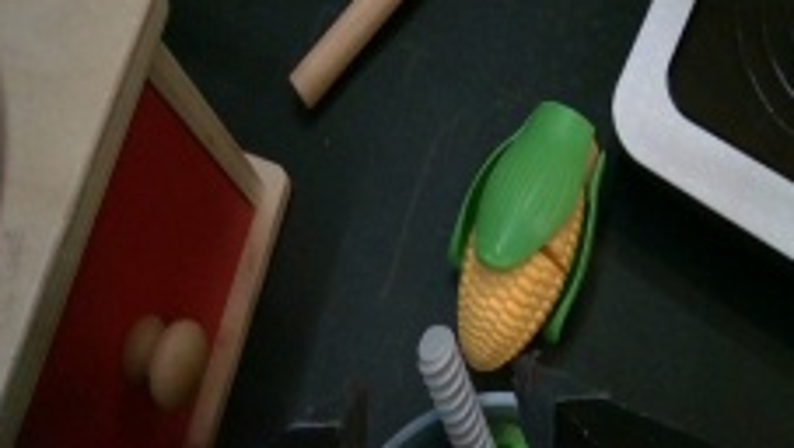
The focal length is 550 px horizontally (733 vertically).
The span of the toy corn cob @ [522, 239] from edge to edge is 5.3 cm.
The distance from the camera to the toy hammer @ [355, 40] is 25.9 cm.
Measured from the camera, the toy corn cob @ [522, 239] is 20.2 cm away.
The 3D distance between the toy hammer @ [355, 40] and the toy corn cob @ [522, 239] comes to 11.8 cm.
